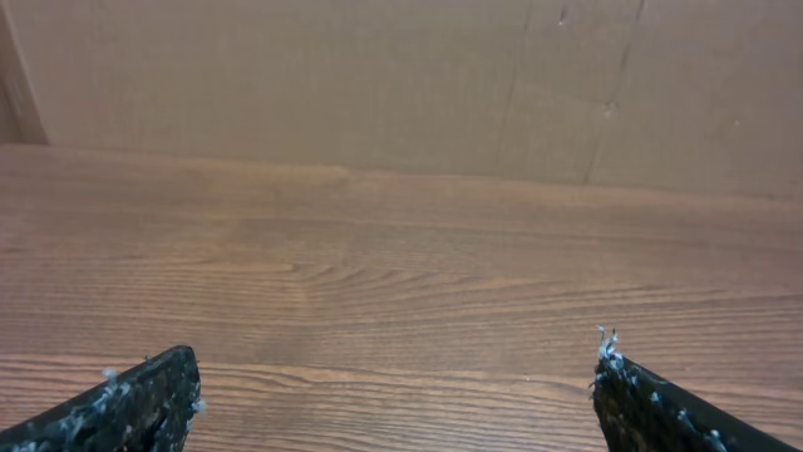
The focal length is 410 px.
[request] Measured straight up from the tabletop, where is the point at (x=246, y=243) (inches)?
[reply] 0
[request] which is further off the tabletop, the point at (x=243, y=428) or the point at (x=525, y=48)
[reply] point at (x=525, y=48)
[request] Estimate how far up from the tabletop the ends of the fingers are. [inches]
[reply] 7
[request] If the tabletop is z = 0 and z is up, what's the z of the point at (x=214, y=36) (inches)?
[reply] 7
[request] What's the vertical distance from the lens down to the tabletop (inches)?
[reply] 10
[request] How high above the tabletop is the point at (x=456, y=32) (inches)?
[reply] 8
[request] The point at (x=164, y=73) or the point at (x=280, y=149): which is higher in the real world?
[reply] point at (x=164, y=73)
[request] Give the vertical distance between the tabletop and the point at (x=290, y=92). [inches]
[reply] 4
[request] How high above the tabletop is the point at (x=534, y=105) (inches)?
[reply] 4
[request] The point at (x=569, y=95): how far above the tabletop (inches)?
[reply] 5
